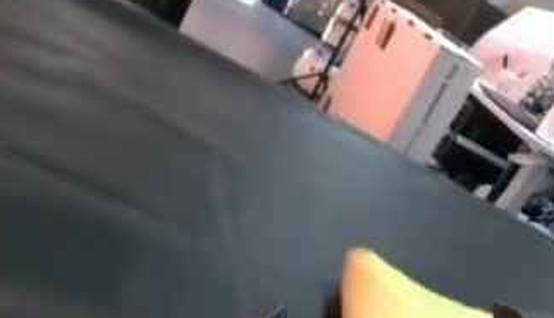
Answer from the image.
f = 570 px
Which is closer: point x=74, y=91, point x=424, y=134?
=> point x=74, y=91
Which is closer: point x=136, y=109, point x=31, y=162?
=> point x=31, y=162
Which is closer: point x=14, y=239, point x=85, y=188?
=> point x=14, y=239
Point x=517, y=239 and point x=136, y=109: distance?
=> 378 millimetres
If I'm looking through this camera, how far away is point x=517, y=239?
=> 533 millimetres
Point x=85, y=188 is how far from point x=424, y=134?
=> 1036 millimetres
